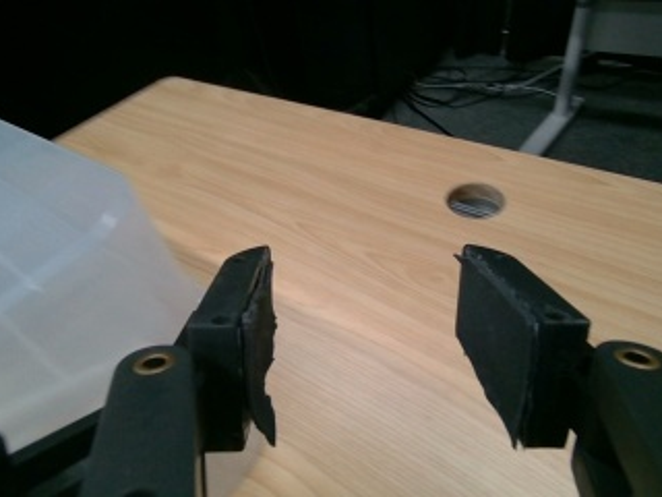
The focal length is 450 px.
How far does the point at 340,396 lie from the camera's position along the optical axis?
28.1cm

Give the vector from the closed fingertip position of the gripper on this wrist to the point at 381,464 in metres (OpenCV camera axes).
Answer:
(0.020, 0.113, 0.136)

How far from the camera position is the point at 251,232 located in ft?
1.334

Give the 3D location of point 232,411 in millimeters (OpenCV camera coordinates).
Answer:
(-16, 26, 73)

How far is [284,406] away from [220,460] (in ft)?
0.157

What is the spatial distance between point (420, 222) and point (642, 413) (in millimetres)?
334

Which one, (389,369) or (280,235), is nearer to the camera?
(389,369)

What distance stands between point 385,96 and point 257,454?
1.659m

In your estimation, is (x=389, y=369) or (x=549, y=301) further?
(x=389, y=369)

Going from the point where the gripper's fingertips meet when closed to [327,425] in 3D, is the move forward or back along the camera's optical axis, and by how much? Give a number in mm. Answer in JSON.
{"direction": "forward", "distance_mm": 157}

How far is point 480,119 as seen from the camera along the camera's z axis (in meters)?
1.673

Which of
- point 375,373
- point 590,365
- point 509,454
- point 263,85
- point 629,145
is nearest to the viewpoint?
point 590,365

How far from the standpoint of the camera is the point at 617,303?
0.300 m

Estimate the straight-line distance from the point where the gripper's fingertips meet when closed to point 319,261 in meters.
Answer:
0.256

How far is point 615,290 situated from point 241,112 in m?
0.467

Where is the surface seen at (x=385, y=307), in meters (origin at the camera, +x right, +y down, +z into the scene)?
(0.040, 0.043, 0.326)

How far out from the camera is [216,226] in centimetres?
42.1

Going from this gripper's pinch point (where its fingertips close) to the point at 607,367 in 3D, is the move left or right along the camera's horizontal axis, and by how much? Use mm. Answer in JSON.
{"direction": "right", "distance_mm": 31}

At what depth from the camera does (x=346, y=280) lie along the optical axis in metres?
0.349

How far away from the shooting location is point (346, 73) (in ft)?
5.511

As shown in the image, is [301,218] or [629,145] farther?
[629,145]

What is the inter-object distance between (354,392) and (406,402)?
0.032m

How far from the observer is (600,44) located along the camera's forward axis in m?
1.398

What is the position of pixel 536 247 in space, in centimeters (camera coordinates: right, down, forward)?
(15.8, -0.1, 34.5)

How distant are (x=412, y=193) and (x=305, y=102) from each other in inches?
61.62

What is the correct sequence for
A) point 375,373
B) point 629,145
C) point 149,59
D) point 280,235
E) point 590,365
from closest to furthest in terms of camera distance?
point 590,365 → point 375,373 → point 280,235 → point 149,59 → point 629,145

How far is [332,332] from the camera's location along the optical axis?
1.039ft
